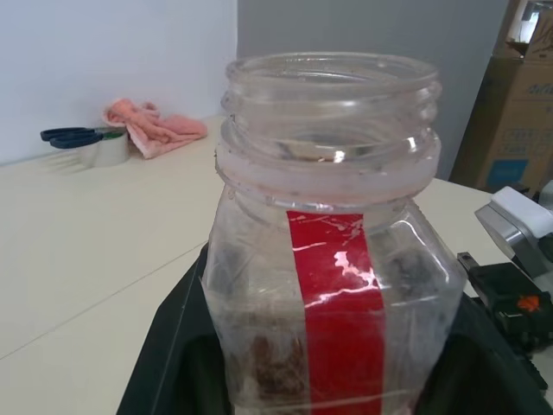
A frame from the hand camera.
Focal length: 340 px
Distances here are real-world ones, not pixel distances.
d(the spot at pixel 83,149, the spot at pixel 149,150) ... 103 millimetres
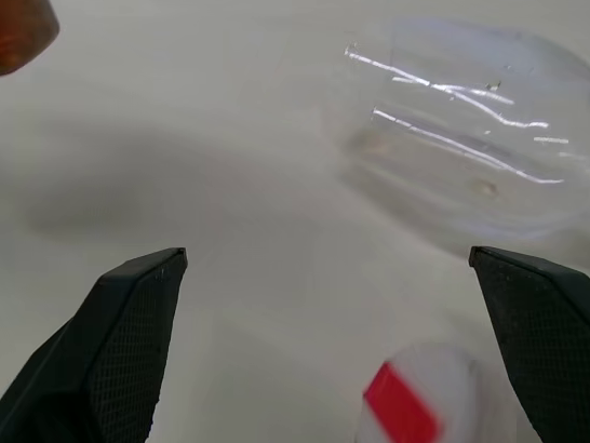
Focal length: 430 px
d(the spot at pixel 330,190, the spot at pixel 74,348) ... 133 millimetres
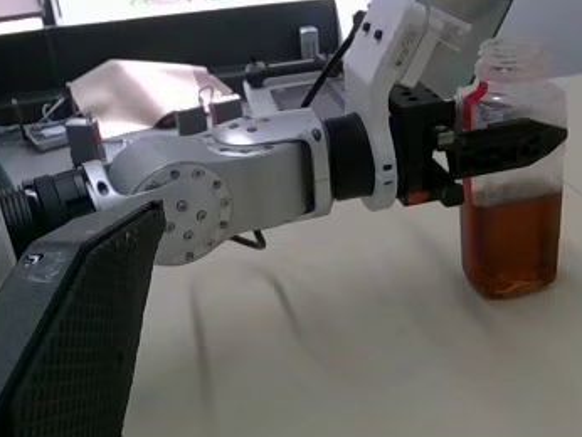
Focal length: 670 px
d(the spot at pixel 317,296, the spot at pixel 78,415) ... 363 millimetres
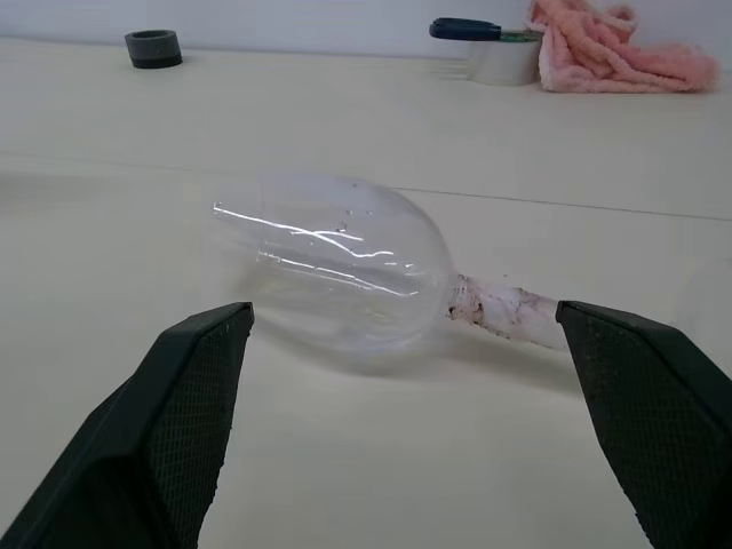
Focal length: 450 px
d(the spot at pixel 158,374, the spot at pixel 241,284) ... 152 millimetres
